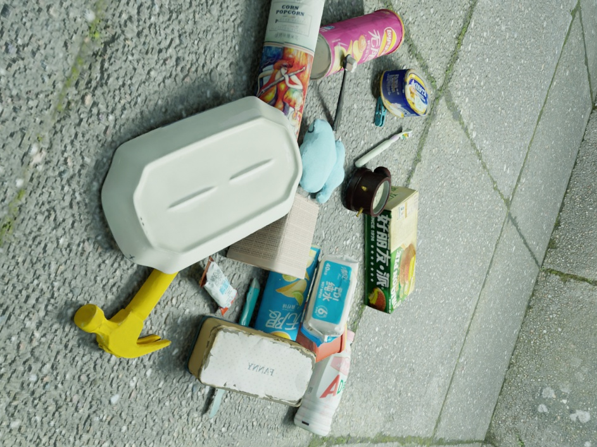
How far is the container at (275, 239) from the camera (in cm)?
81.7
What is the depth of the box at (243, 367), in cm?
80.4
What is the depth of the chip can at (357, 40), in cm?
86.7
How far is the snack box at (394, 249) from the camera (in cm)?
117.6
